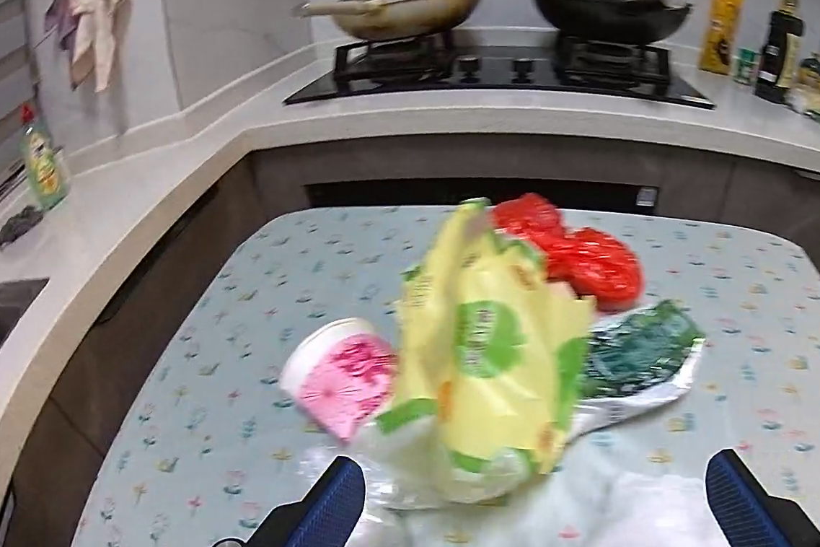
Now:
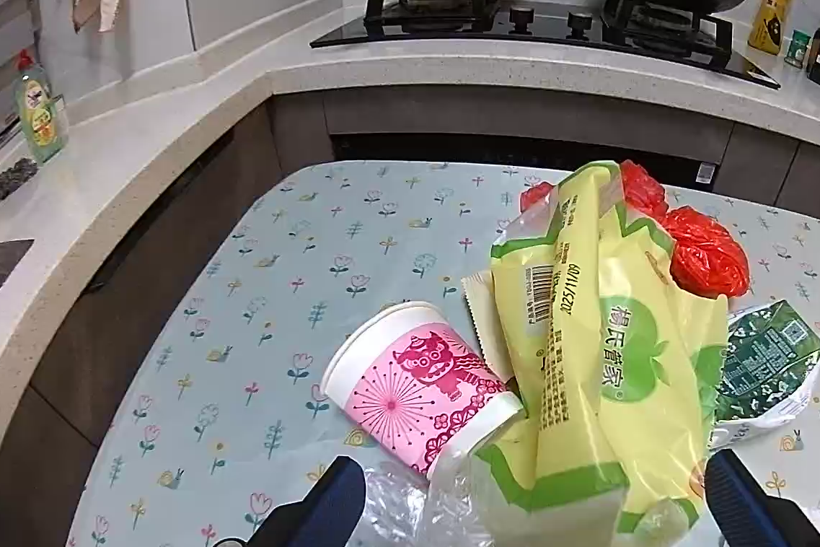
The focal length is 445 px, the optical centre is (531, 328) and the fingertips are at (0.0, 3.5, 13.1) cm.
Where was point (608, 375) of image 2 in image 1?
[470, 359]
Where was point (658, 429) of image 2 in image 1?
[511, 399]
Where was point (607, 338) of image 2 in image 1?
[473, 332]
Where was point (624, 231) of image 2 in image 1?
[498, 251]
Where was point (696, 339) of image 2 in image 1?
[564, 333]
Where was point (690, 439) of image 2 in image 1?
[541, 407]
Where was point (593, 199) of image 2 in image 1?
[457, 228]
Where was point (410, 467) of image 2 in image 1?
[341, 439]
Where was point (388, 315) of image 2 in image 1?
[328, 329]
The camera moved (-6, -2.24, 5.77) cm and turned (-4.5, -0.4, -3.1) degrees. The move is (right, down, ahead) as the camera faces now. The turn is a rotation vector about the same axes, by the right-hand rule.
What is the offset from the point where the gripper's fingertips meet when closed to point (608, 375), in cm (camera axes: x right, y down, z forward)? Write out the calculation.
In image 1: (470, 359)
Lens distortion: small
Corrected for the turn = (470, 359) rotated by (4.5, 0.4, 3.1) degrees = (473, 321)
Disparity in x = 473 − 608 = -135 px
Pixels from centre = 473 − 531 = -58 px
Depth = (focal length × move right − pixels from centre × move ahead) / disparity = (445 × (-6) − (-58) × 5.77) / (-135) = (-2670 − (-334.66)) / (-135) = -2335.34 / (-135) = 17.3 cm
Right of the camera = (x − centre x) × depth / focal length = (608 − 531) × 17.3 / 445 = 3.0 cm
Down from the camera = (y − centre y) × depth / focal length = (375 − 328) × 17.3 / 445 = 1.8 cm
From the fingertips = (right, down, depth) − fingertips = (3.0, 1.8, 17.3) − (0.0, 3.5, 13.1) = (3.0, -1.7, 4.2) cm
Between the fingers? no
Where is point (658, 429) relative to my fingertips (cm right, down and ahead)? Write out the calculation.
In image 1: (511, 399)
Lens distortion: small
Corrected for the turn = (511, 399) rotated by (4.5, 0.4, 3.1) degrees = (511, 362)
Disparity in x = 511 − 658 = -147 px
Pixels from centre = 511 − 531 = -20 px
Depth = (focal length × move right − pixels from centre × move ahead) / disparity = (445 × (-6) − (-20) × 5.77) / (-147) = (-2670 − (-115.4)) / (-147) = -2554.6 / (-147) = 17.4 cm
Right of the camera ≈ 5.2 cm
Down from the camera ≈ 4.1 cm
From the fingertips = (right, down, depth) − fingertips = (5.2, 4.1, 17.4) − (0.0, 3.5, 13.1) = (5.2, 0.6, 4.3) cm
Between the fingers? no
